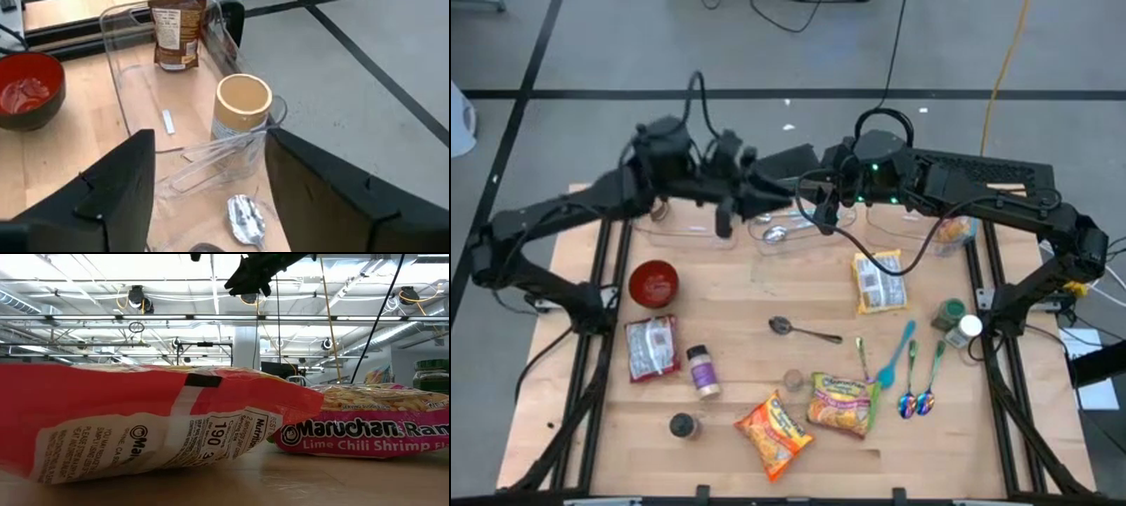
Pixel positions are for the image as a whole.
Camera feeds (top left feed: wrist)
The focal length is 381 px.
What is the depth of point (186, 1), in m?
0.51
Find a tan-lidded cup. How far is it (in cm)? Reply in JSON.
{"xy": [243, 103], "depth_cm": 39.8}
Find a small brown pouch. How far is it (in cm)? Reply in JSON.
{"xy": [177, 33], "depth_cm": 53.2}
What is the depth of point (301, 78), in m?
1.78
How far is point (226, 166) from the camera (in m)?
0.45
